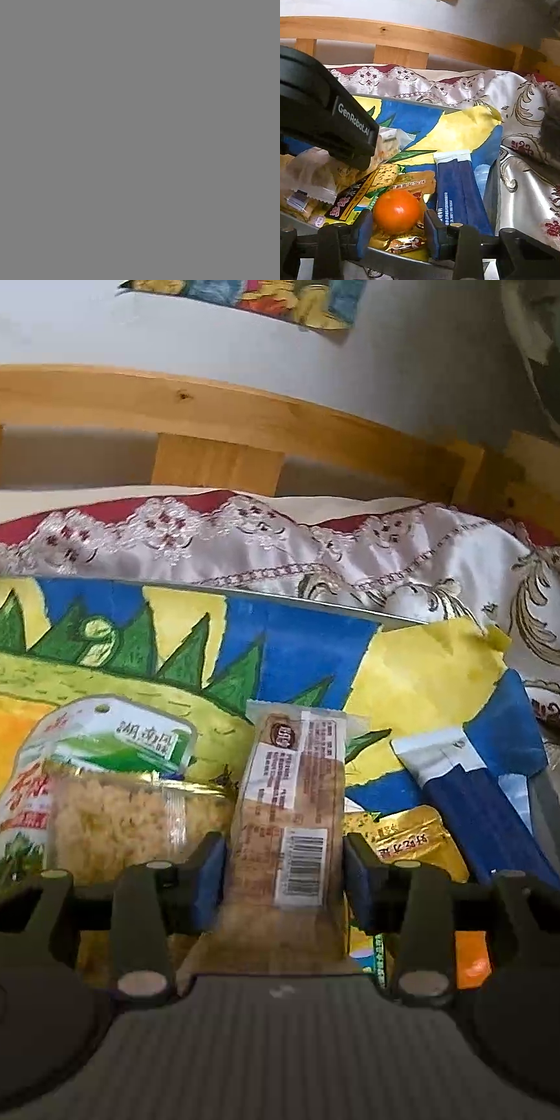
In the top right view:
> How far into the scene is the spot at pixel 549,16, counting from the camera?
roughly 0.428 m
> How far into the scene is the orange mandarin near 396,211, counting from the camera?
roughly 0.140 m
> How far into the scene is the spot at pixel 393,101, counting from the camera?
roughly 0.374 m
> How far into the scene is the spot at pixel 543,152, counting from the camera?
roughly 0.244 m
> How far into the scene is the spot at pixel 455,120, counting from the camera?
roughly 0.343 m
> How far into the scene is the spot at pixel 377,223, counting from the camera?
roughly 0.142 m
